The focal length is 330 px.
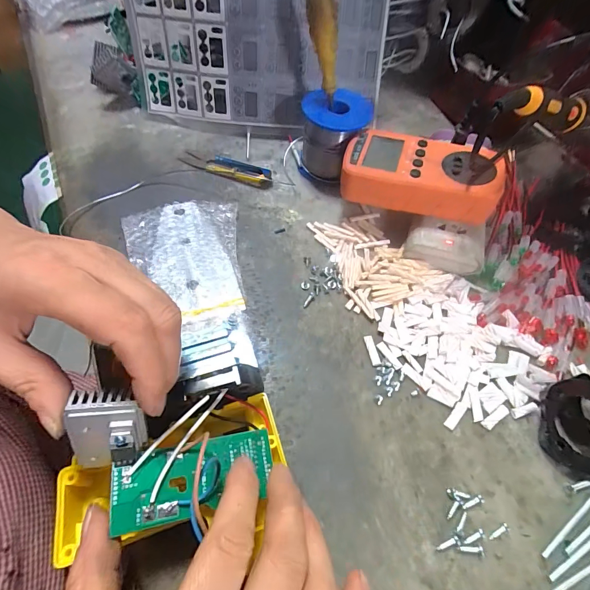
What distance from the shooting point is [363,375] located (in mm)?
242

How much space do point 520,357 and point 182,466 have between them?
0.816ft

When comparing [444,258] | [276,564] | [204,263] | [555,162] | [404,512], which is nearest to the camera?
[276,564]

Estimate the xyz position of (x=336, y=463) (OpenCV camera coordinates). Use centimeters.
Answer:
(2.6, 10.7, 21.2)

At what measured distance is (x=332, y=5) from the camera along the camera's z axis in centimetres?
26.4

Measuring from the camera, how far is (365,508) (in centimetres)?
20.1

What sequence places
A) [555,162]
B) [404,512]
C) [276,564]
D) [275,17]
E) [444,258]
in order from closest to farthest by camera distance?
1. [276,564]
2. [404,512]
3. [444,258]
4. [275,17]
5. [555,162]

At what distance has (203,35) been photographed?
1.034 feet

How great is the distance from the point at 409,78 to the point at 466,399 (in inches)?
16.75

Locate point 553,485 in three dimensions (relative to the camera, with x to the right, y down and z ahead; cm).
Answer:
(16.6, 12.2, 21.3)

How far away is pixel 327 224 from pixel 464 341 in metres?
0.153

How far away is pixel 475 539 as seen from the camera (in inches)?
7.55

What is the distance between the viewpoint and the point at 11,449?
31.0 cm

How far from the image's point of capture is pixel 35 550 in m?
0.270

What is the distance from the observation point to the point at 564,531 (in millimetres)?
199

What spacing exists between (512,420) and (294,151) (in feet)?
1.023

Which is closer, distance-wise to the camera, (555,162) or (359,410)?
(359,410)

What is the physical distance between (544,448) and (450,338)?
9.0cm

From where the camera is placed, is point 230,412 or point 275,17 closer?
point 230,412

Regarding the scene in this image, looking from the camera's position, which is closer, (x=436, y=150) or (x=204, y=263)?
(x=204, y=263)

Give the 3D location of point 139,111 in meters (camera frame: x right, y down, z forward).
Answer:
(-0.178, -0.209, 0.380)

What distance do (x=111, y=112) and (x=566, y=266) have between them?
1.594 ft

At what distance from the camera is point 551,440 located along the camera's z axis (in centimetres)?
21.8
